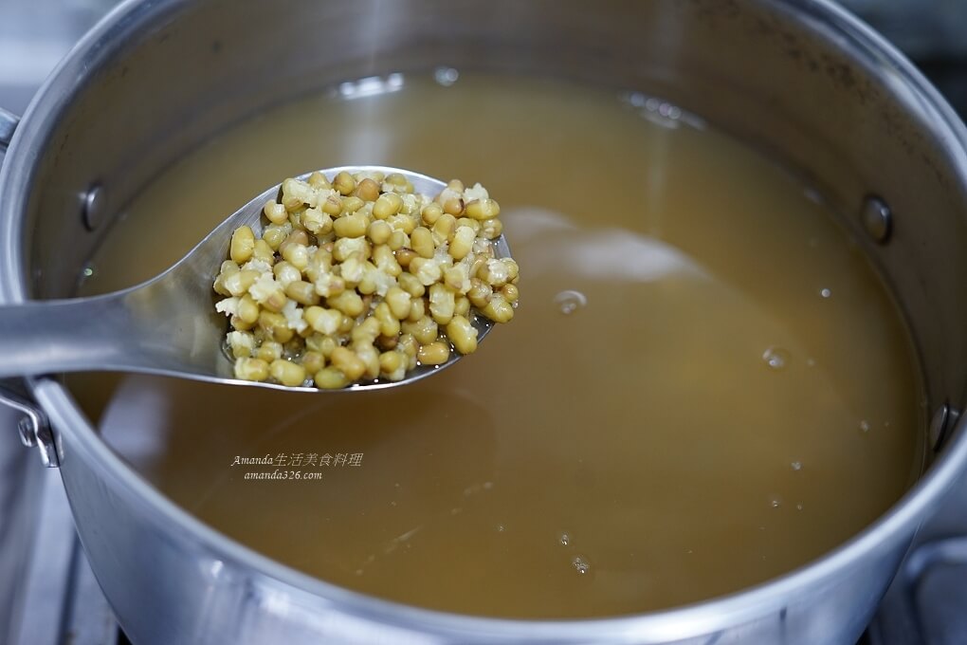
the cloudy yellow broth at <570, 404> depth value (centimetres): 35.0
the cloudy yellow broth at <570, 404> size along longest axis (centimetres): 20.0
